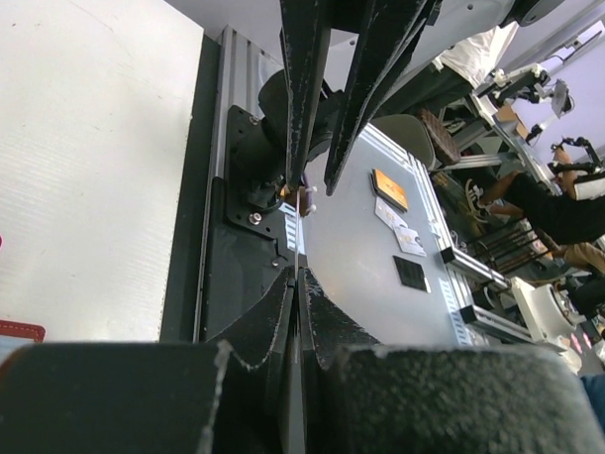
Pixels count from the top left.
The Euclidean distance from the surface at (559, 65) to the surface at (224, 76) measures 3199 millimetres.
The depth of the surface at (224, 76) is 564 millimetres.
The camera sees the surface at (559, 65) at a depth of 2856 millimetres.
